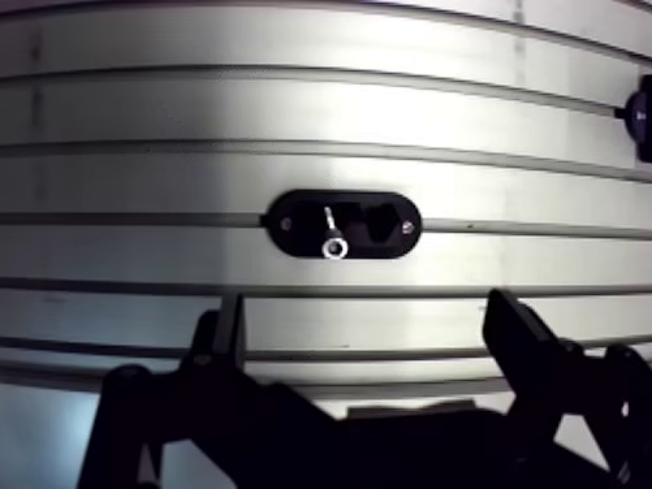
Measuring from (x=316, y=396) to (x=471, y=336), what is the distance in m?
0.128

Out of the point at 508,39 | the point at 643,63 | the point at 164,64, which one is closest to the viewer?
the point at 164,64

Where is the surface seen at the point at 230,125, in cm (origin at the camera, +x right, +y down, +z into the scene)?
(-6.1, -7.8, 31.7)

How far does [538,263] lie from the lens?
1.210 ft

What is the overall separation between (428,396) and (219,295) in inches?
7.04

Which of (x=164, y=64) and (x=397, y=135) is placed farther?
(x=397, y=135)

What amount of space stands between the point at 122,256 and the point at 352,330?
0.564ft

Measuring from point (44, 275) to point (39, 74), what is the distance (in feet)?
0.477

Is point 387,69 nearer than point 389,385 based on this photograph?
Yes

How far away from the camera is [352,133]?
32.8 centimetres

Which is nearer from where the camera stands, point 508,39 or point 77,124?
point 77,124

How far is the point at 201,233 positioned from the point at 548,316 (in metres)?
0.282

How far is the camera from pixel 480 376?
0.385 meters

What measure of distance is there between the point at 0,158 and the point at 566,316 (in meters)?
0.461

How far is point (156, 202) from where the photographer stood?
322 millimetres

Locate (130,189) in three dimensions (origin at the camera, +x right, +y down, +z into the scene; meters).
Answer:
(-0.131, -0.038, 0.318)

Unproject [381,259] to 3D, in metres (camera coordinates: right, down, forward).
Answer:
(0.038, 0.010, 0.339)

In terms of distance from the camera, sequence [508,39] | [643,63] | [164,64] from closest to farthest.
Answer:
[164,64] < [508,39] < [643,63]

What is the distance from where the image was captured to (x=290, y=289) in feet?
1.154

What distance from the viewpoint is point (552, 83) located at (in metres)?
0.338

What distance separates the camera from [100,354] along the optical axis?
0.342 meters

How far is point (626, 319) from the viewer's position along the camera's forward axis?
395 mm

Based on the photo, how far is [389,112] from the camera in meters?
0.329
